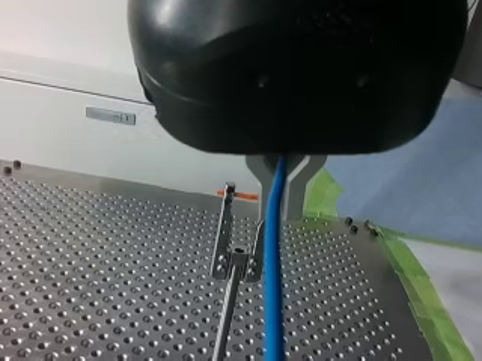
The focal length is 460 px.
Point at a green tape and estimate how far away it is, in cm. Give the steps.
Position in the image: (324, 190)
Endpoints: (320, 217), (327, 172)
Span in pixels = √((327 − 320)² + (217 − 172)²) = 46 px
True span ≈ 7.0 cm
Distance = focal length × true span / span in pixels = 460 × 7.0 / 46 = 70.0 cm
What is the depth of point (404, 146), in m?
1.005
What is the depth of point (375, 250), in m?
0.621
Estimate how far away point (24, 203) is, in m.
0.561
